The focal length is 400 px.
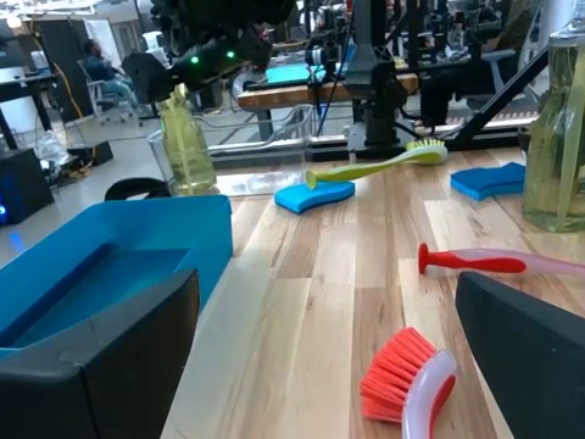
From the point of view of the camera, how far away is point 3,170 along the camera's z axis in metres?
3.25

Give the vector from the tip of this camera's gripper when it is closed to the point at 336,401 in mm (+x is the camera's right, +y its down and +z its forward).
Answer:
(17, 101, 151)

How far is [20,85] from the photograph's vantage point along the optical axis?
12.308 feet

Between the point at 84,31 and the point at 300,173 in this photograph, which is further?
the point at 84,31

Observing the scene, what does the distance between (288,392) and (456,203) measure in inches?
14.59

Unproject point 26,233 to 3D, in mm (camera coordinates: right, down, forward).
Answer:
(-2089, 110, 3110)

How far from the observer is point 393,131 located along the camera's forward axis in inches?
28.26

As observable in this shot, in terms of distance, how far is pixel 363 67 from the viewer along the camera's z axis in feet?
2.13

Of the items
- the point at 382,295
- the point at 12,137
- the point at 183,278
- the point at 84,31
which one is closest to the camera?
the point at 183,278

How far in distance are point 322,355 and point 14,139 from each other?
4.36 m

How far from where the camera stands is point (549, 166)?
16.01 inches

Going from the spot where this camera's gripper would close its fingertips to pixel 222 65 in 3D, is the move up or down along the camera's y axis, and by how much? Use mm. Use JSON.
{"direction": "up", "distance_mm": 213}

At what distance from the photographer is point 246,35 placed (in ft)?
1.59

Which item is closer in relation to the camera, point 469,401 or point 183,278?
point 183,278

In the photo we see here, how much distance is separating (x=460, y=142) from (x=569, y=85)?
0.37m

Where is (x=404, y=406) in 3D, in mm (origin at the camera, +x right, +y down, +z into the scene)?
(67, 112, 232)

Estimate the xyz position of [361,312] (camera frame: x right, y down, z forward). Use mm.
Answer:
(60, 82, 343)

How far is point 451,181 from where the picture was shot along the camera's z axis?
0.58 metres

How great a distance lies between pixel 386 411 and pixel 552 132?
32.7 cm

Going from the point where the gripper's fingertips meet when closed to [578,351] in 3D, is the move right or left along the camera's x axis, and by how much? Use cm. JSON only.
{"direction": "right", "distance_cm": 3.7}

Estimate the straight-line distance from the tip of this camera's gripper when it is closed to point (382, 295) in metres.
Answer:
0.27

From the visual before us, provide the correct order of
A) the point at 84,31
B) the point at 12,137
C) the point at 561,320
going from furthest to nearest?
the point at 84,31 > the point at 12,137 > the point at 561,320

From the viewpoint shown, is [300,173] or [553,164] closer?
[553,164]

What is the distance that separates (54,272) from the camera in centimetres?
44.0

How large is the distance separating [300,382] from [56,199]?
4126 mm

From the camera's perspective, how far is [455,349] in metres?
0.29

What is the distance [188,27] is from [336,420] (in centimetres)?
44.4
